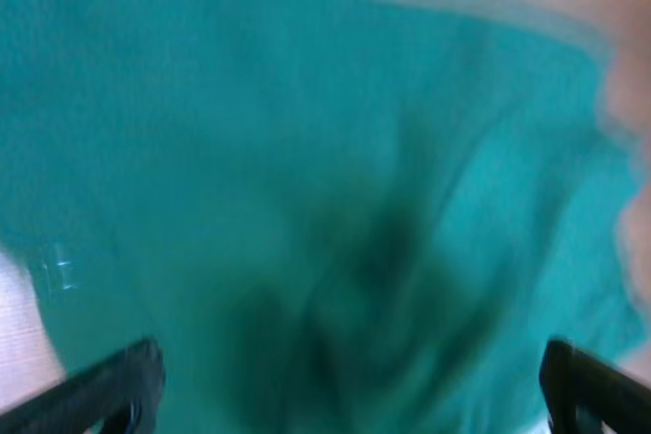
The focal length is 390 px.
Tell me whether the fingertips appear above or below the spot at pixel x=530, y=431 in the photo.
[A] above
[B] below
A
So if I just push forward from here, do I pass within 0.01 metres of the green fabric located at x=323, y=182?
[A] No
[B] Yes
A
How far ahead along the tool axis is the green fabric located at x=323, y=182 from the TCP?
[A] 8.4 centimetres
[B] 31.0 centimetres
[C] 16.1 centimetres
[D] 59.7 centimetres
C
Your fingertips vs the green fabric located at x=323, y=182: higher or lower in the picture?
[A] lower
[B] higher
A
